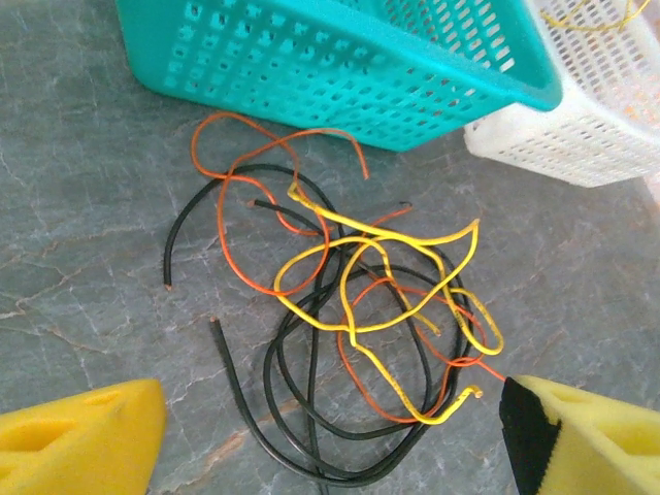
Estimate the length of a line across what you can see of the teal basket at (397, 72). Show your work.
True size ≈ 24.0 cm
Edge pixels: (135, 75), (556, 75)
Size in pixels = 556 - 135 = 421 px
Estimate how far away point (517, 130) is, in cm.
31.2
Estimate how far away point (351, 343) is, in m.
0.22
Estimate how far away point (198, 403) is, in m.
0.17
